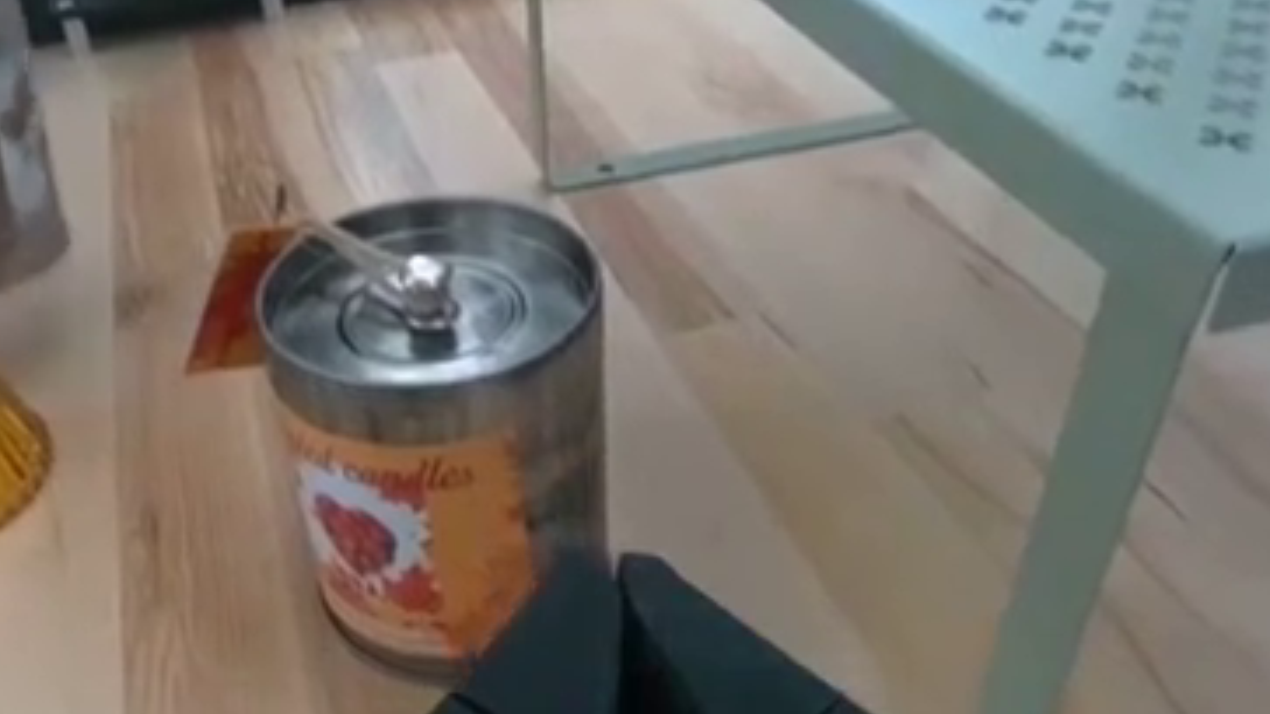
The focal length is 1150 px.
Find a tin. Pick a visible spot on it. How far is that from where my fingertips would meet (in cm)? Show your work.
Where the fingertips would meet: pixel (619, 603), depth ≈ 10.9 cm
Tin: pixel (439, 358), depth ≈ 22.9 cm
Ahead = object depth − fingertip depth = 22.9 − 10.9 = 12.0 cm
Right of the fingertips ≈ -2.4 cm
Down from the fingertips ≈ -2.8 cm
Total distance = √(ahead² + right² + down²) = √(12.0² + (-2.4)² + (-2.8)²) = 12.6 cm
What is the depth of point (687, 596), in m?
0.091
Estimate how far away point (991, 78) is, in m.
0.161
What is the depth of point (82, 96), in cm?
56.4
